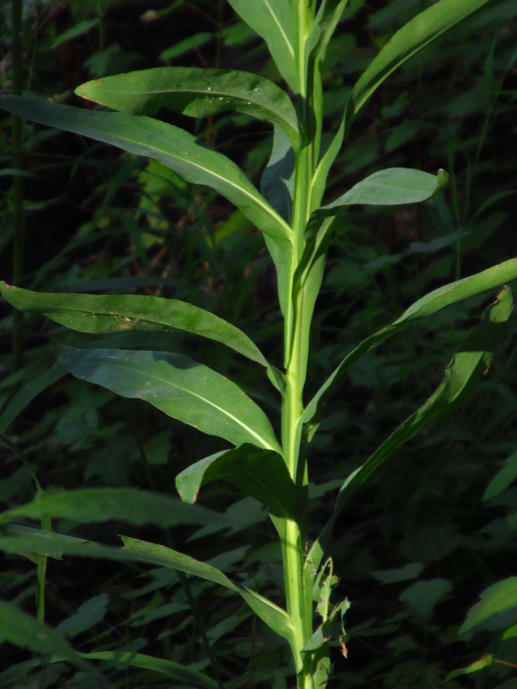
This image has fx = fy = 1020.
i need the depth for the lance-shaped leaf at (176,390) 0.442 meters.
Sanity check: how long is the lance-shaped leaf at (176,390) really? 0.100 meters.
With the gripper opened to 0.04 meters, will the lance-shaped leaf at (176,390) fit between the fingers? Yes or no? Yes.
